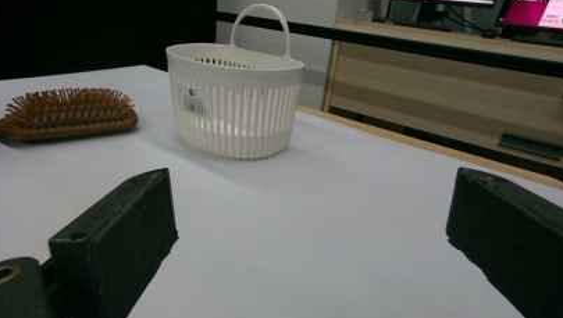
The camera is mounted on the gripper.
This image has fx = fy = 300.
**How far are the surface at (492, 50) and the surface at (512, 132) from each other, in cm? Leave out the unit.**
37

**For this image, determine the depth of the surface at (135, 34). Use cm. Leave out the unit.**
149

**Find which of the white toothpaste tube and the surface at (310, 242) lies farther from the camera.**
white toothpaste tube not visible

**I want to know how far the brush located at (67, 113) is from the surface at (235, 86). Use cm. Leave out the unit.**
20

